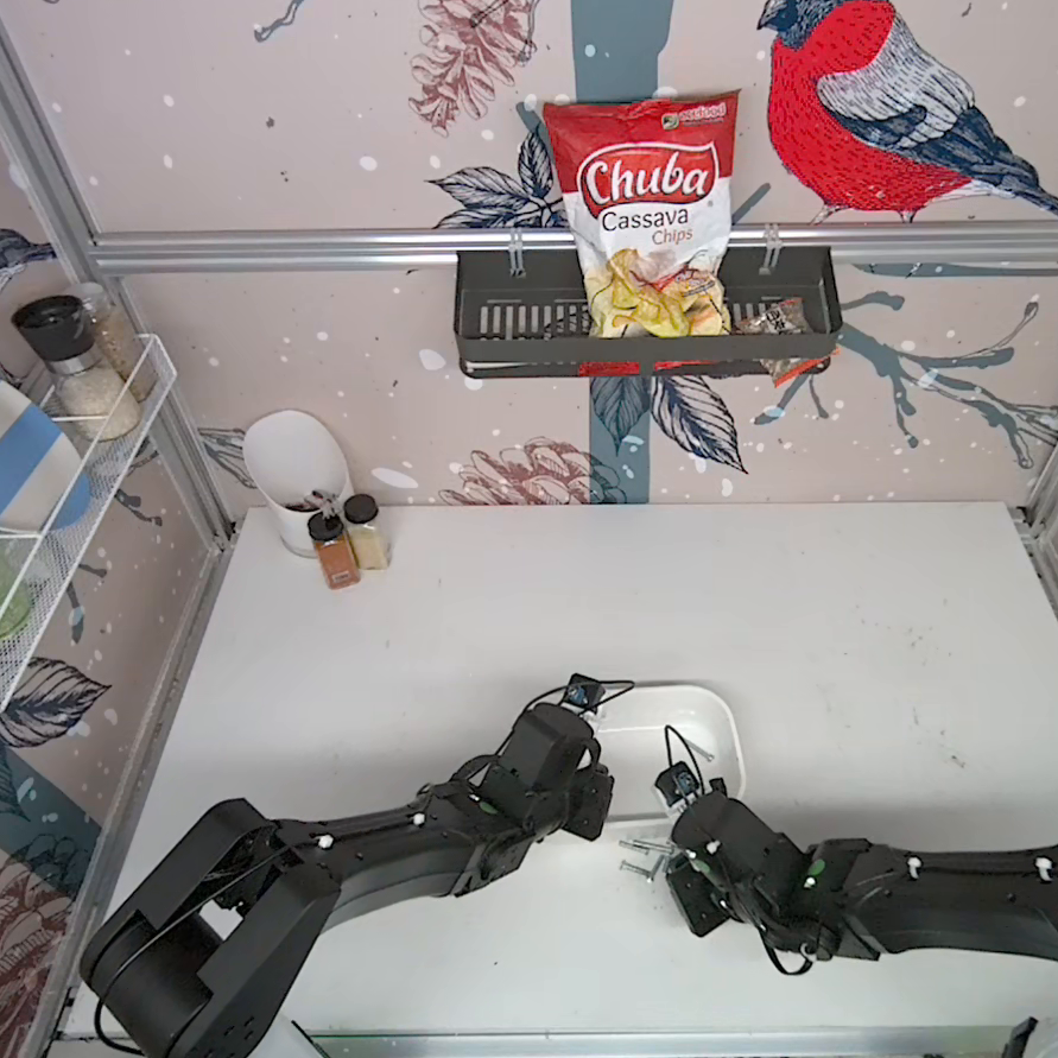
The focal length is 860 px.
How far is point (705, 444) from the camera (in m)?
1.22
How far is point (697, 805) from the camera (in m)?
0.73
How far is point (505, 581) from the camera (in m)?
1.17
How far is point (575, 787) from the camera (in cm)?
81.5
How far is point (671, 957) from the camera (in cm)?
86.1
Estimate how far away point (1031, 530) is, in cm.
126.4
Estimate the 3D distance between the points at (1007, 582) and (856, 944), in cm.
72.1
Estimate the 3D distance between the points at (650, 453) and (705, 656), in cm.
30.8
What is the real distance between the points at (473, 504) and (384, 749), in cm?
41.7
